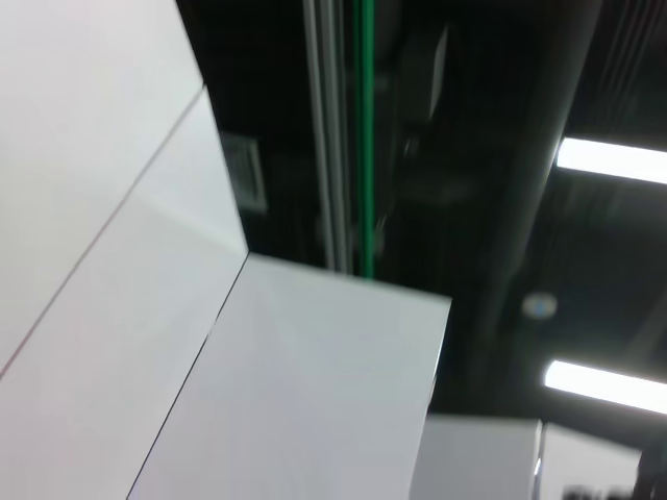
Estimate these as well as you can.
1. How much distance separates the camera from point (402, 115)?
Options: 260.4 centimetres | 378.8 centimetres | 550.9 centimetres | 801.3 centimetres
260.4 centimetres
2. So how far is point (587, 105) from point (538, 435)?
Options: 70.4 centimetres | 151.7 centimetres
151.7 centimetres
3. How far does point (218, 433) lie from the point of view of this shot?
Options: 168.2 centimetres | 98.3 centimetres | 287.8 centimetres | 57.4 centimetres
98.3 centimetres
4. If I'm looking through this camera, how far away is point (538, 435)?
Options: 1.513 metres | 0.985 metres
1.513 metres
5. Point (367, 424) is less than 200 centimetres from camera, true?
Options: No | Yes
Yes
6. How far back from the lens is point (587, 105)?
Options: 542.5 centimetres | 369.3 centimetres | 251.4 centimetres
251.4 centimetres
